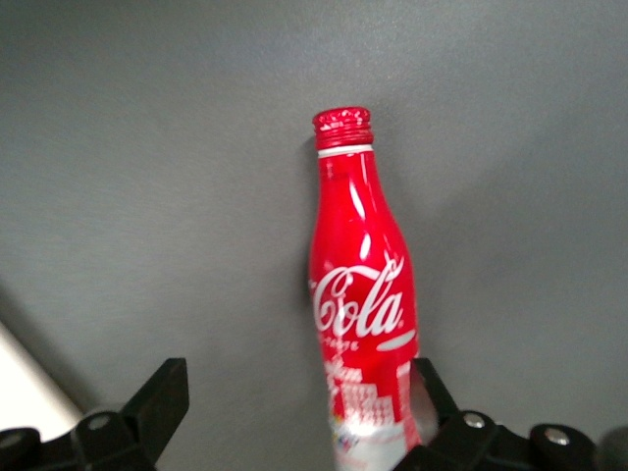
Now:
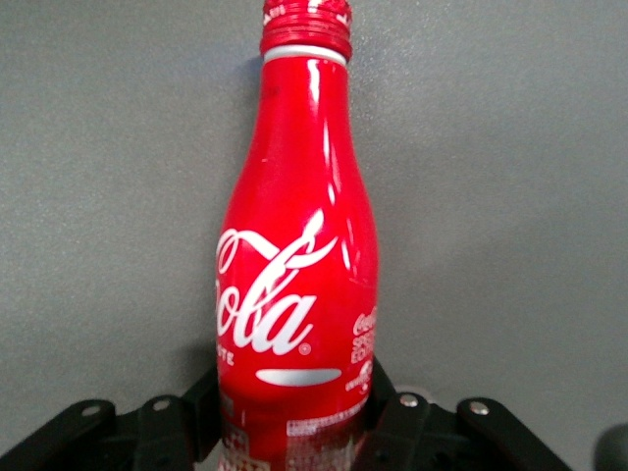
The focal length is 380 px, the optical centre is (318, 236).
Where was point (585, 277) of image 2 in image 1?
[556, 248]
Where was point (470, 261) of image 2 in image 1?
[459, 253]
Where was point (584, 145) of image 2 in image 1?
[538, 146]
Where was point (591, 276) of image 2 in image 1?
[561, 246]
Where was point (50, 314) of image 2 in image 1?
[174, 339]
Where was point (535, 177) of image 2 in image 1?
[501, 179]
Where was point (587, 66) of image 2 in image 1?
[530, 84]
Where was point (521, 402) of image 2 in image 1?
[518, 350]
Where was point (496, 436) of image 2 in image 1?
on the gripper
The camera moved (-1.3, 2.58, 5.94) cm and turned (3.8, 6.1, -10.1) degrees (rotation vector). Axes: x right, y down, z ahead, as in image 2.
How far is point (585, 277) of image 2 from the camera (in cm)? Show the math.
Match in image 1: (556, 248)
Lens distortion: small
With the camera's turn undone = (556, 248) rotated by (-3.8, -6.1, 10.1) degrees = (497, 308)
Parallax in x = 497 - 585 = -88 px
Pixels from centre = 497 - 318 = 179 px
Depth = (focal length · move right - pixels from centre · move ahead) / parallax = (380 · (-1.3) - 179 · 5.94) / (-88) = (-494 - 1063.26) / (-88) = -1557.26 / (-88) = 17.7 cm
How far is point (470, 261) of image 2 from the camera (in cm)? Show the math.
Match in image 1: (459, 253)
Lens distortion: small
With the camera's turn undone = (459, 253) rotated by (-3.8, -6.1, 10.1) degrees = (408, 298)
Parallax in x = 408 - 470 = -62 px
Pixels from centre = 408 - 318 = 90 px
Depth = (focal length · move right - pixels from centre · move ahead) / parallax = (380 · (-1.3) - 90 · 5.94) / (-62) = (-494 - 534.6) / (-62) = -1028.6 / (-62) = 16.6 cm
